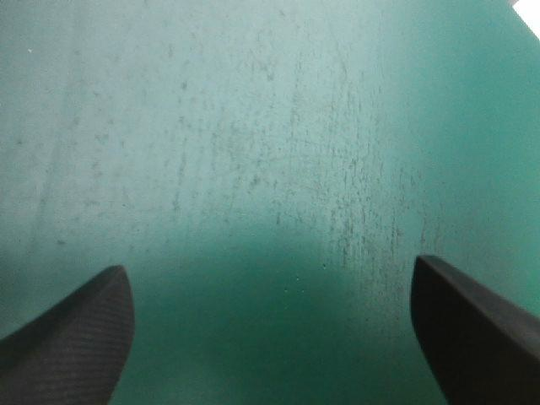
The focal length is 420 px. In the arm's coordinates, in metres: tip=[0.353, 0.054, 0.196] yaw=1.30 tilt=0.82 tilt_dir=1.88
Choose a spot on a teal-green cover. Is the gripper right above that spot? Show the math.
Teal-green cover: pixel (265, 155)
Going straight down, the gripper lands at: (100, 256)
Gap right in the image ≈ 0.117 m
Gap up in the image ≈ 0.058 m
Image right, in the arm's axes = (cos(yaw), sin(yaw)) = (cos(1.30), sin(1.30)) = (0.267, 0.964)
Image up, in the arm's axes = (-sin(yaw), cos(yaw)) = (-0.964, 0.267)
Move = gap right * image right + gap up * image up = 0.117 * (0.267, 0.964) + 0.058 * (-0.964, 0.267) = (-0.025, 0.128) m
New position = tip + move = (0.353, 0.054) + (-0.025, 0.128) = (0.328, 0.182) m
Distance to move = sqrt((-0.025)^2 + 0.128^2) = 0.130 m
Lined up (within 0.02 m)? 0.130 >= 0.02, so no
